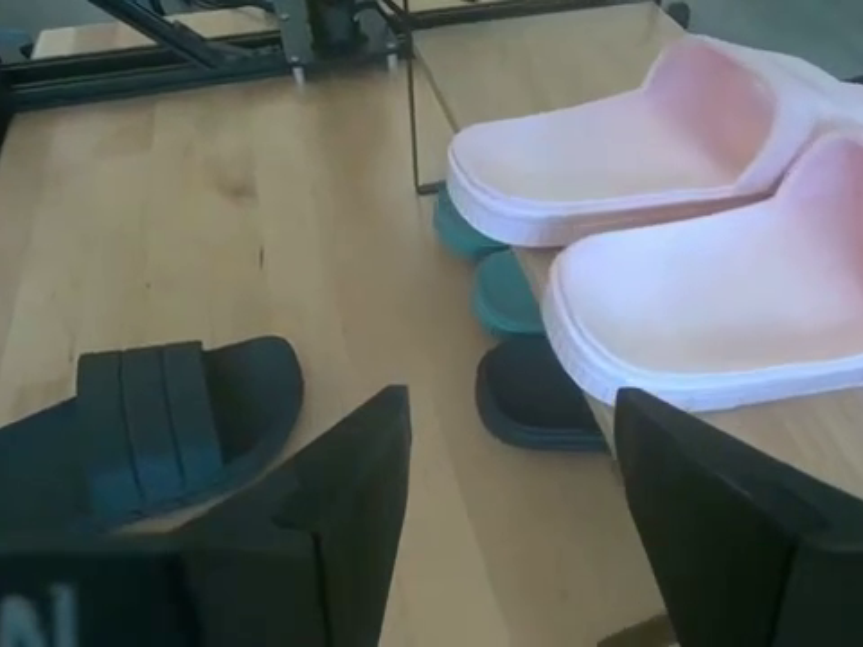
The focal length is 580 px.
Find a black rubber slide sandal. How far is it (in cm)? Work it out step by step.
Position in the image: (533, 405)
Opposite edges: (500, 343), (554, 450)
Size in the image = sqrt((554 - 500)**2 + (450 - 343)**2) = 120 px
Actual size ~ 8.0 cm
Distance from the camera = focal length * actual size / size in the image = 580 * 8.0 / 120 = 38.7 cm
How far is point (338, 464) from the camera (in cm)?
7.3
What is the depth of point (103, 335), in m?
0.429
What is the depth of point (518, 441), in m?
0.359
